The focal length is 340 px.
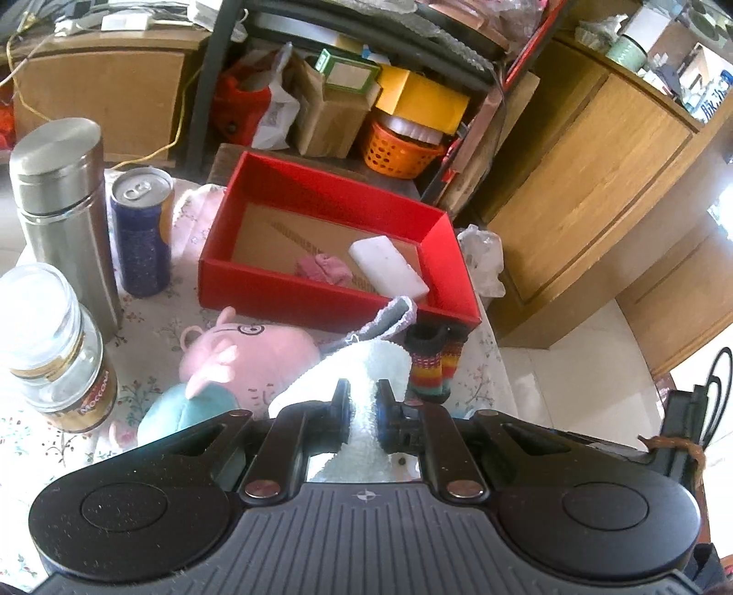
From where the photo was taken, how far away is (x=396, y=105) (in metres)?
0.639

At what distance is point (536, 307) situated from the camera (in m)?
0.758

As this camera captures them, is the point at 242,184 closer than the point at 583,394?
Yes

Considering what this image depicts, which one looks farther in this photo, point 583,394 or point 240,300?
point 583,394

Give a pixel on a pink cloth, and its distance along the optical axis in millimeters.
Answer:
(325,269), 331 millimeters

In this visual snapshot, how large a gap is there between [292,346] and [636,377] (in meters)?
1.761

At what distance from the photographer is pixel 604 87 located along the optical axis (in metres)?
0.544

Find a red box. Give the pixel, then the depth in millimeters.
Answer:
(284, 289), 288 millimeters

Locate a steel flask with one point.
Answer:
(64, 206)

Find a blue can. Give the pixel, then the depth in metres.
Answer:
[144,229], 0.217 metres

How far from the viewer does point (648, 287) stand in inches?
54.48

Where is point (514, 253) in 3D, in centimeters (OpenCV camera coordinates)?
(39.3, -14.6, 83.9)

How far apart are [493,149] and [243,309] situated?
0.652 m

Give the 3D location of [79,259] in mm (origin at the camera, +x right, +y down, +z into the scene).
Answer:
(-185, -32, 162)

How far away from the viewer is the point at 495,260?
0.727m

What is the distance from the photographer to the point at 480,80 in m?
0.549

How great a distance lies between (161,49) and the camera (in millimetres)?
386

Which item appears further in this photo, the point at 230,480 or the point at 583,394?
the point at 583,394

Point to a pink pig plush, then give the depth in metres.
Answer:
(248,353), 0.225 metres

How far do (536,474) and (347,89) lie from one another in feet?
2.672

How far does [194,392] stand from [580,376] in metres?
1.233

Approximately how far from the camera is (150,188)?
0.214 metres

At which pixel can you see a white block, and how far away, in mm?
[390,268], 411 mm
